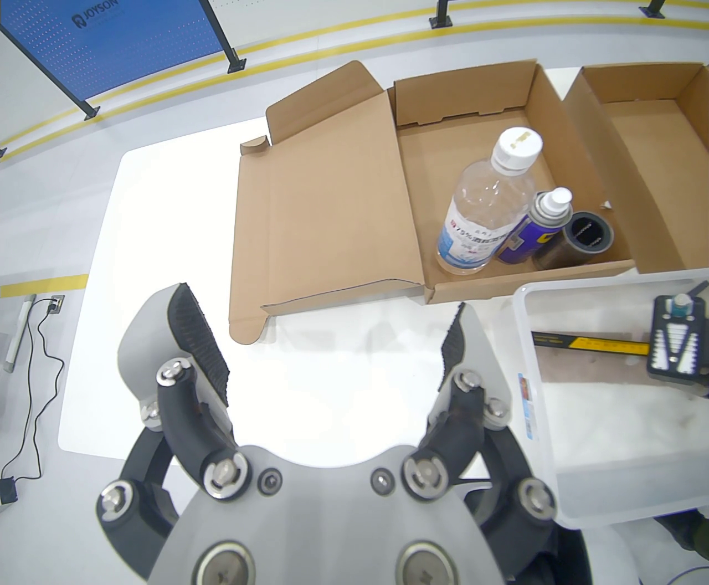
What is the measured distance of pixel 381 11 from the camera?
64.58 inches

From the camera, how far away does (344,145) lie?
1.259ft

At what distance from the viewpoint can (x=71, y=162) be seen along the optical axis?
1886 millimetres

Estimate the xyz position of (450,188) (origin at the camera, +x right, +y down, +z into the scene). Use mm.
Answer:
(168, -158, 383)

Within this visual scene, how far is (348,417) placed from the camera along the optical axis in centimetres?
32.4

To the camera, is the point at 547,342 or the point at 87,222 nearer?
the point at 547,342

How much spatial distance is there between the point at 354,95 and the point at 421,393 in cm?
42.8

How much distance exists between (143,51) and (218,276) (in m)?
2.480

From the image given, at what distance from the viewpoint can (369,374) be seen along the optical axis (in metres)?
0.335

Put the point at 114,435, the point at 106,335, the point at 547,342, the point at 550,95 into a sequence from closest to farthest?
the point at 547,342 < the point at 550,95 < the point at 114,435 < the point at 106,335

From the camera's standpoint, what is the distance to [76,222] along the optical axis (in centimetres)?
163.7

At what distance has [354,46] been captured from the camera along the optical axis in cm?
169.8

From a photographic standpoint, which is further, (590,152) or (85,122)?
(85,122)

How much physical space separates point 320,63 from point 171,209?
1.871 metres

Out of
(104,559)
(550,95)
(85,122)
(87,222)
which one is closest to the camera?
(550,95)

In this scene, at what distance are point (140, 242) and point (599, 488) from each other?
0.737 m

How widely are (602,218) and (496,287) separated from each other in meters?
0.131

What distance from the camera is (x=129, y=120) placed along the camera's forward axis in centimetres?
191.7

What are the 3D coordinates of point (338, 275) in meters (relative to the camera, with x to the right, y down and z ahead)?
(0.003, -0.026, 0.336)

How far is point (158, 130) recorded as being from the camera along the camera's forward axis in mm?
1801

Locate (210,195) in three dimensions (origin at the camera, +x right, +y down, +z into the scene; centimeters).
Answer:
(-22.3, -17.7, 46.4)

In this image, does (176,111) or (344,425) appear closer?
(344,425)

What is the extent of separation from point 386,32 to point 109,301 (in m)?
2.300
